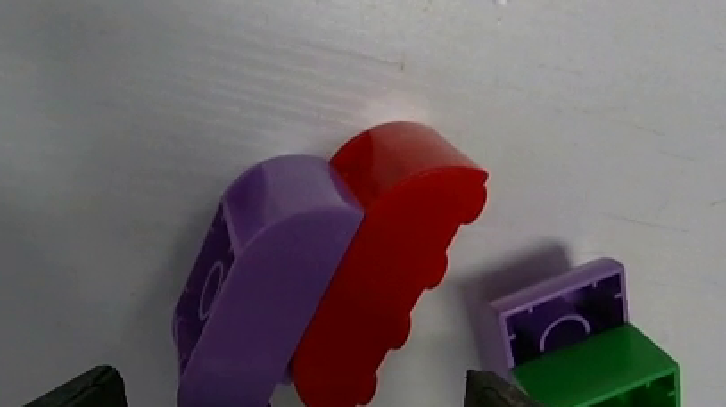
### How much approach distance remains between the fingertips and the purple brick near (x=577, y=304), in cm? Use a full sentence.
The purple brick near (x=577, y=304) lies ahead of the gripper tips, along the gripper axis, by 2.5cm.

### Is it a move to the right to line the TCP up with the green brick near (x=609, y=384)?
yes

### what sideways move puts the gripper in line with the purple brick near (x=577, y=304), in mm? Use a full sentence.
The left-right offset of the purple brick near (x=577, y=304) with respect to the end effector is 67mm right.

